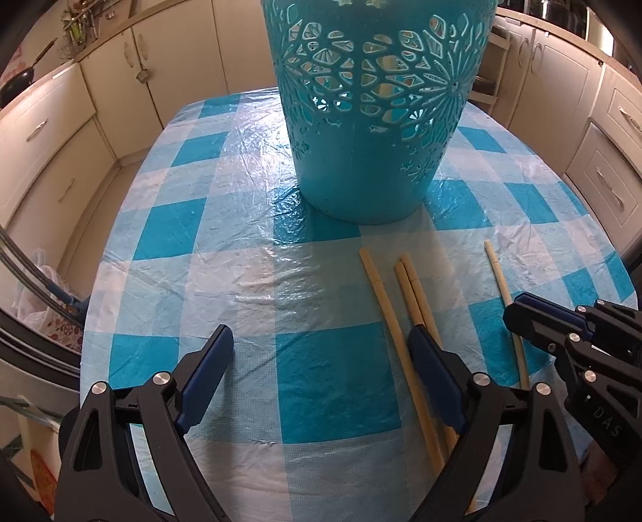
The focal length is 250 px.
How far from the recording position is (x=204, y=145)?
0.734 feet

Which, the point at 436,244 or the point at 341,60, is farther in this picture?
the point at 436,244

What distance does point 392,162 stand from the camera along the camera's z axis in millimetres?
113

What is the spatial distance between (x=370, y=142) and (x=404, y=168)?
0.03 metres

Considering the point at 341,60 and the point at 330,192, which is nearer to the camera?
the point at 341,60

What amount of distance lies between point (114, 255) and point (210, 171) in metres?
0.11

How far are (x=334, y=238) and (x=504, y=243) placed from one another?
0.432 feet

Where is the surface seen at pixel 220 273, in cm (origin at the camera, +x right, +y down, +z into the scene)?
(-5.9, 0.7, 14.1)

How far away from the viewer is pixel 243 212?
0.17m

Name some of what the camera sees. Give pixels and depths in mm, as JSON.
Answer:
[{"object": "group", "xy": [410, 294], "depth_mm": 128}, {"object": "teal perforated basket", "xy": [373, 121], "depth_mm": 93}, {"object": "table", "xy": [169, 225], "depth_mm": 164}]

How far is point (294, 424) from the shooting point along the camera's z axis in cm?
9.5

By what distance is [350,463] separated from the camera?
83 mm

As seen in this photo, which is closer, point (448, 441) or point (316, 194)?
point (448, 441)

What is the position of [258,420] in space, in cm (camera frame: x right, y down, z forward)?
(-2.8, 7.4, 9.6)

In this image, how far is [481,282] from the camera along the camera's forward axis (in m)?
0.13

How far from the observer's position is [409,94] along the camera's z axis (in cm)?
7.8

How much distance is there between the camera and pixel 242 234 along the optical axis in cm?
15.7

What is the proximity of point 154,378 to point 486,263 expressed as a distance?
192 mm
